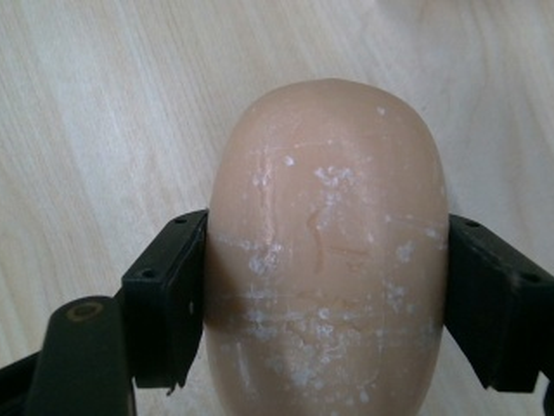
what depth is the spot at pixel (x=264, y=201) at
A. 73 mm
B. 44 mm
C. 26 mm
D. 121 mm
A

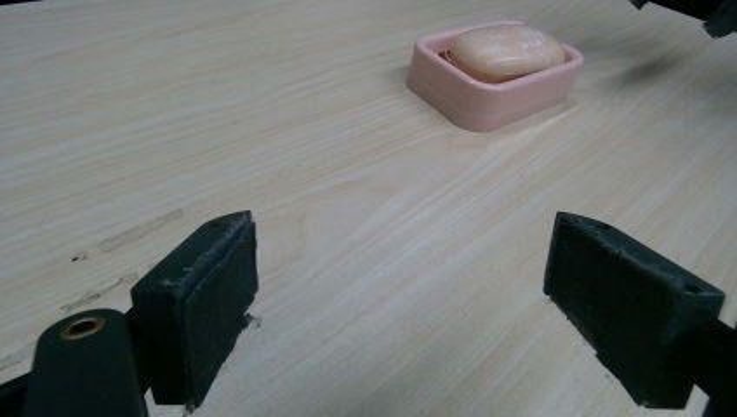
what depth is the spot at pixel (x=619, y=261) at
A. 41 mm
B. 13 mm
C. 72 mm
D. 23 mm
C

